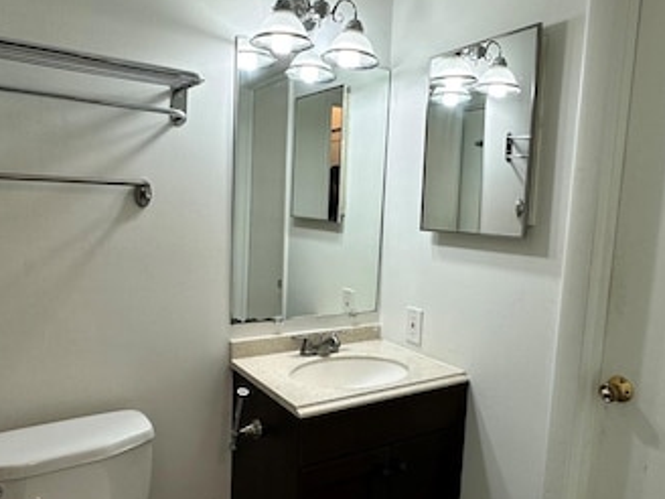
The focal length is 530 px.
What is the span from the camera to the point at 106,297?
1.57 meters

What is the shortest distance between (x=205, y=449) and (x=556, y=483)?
3.66 ft

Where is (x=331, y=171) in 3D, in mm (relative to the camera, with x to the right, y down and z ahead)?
(-8, -289, 1993)

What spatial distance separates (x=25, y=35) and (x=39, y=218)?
0.49m

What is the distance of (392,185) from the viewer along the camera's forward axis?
6.79 feet

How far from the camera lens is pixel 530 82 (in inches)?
60.3

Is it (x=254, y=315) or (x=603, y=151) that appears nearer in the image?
(x=603, y=151)

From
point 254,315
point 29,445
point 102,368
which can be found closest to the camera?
point 29,445

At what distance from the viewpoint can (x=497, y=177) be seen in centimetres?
164

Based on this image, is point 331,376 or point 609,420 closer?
point 609,420

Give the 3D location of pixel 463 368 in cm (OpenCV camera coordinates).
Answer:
(44, 40, 179)

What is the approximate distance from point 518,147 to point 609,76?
0.28 m

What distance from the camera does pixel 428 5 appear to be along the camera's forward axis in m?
1.90

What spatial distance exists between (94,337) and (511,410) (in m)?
1.29

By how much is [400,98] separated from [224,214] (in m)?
0.81

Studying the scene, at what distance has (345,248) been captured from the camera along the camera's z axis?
2.06m

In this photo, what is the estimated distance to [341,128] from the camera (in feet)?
6.56

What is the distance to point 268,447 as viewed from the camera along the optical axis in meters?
1.60

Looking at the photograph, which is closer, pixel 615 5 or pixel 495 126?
pixel 615 5

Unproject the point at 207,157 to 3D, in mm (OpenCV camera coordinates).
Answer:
(-406, -295, 1703)

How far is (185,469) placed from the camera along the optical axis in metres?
1.76

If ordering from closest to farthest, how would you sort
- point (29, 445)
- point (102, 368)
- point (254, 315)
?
point (29, 445) → point (102, 368) → point (254, 315)

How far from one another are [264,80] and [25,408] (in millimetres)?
1255
